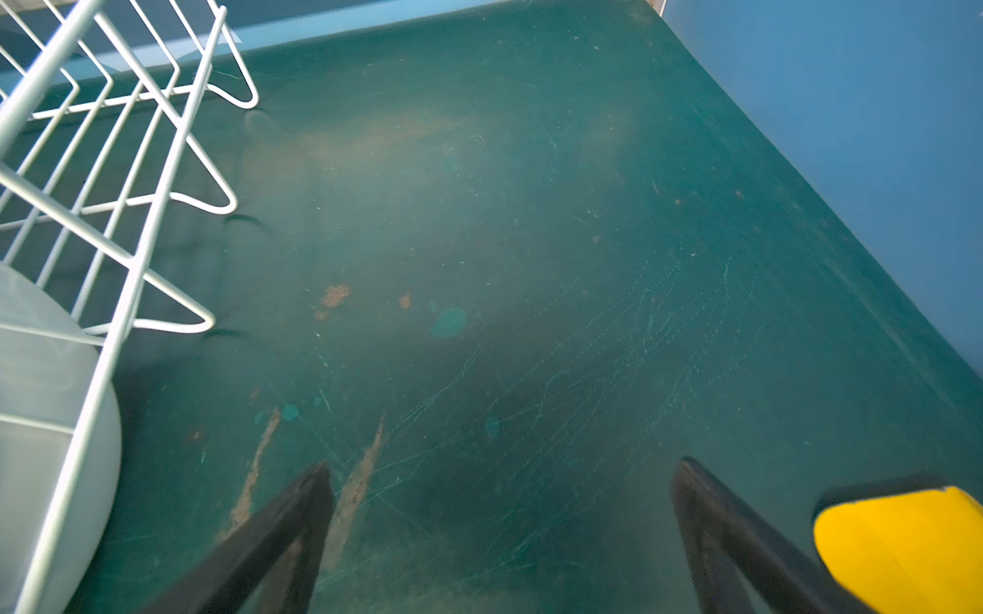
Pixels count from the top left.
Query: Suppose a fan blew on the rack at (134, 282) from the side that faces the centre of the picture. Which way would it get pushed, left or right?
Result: left
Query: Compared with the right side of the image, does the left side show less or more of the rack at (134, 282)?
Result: more
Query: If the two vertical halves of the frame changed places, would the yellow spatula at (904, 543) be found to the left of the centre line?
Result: yes
